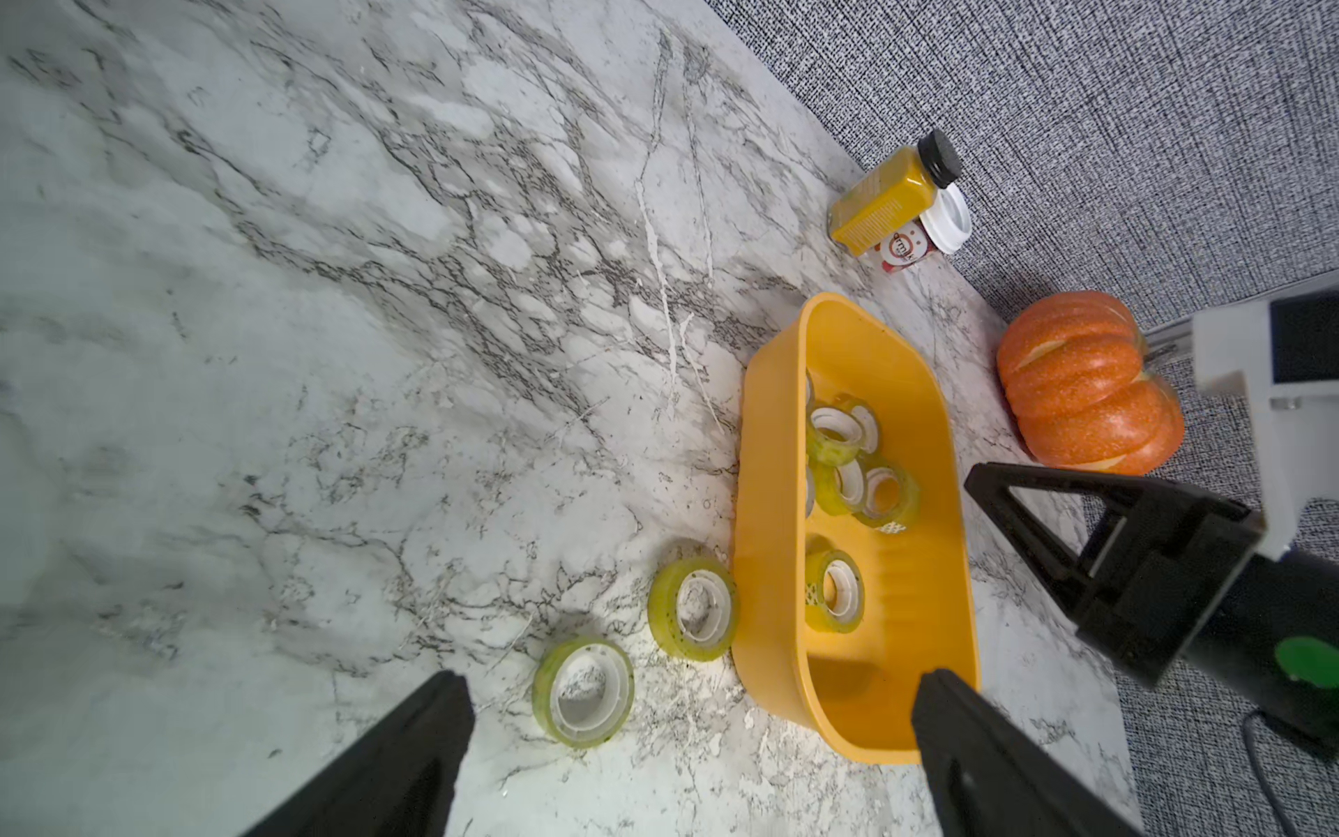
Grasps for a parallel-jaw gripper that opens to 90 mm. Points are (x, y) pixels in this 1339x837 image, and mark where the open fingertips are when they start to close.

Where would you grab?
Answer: [[549, 774], [604, 612]]

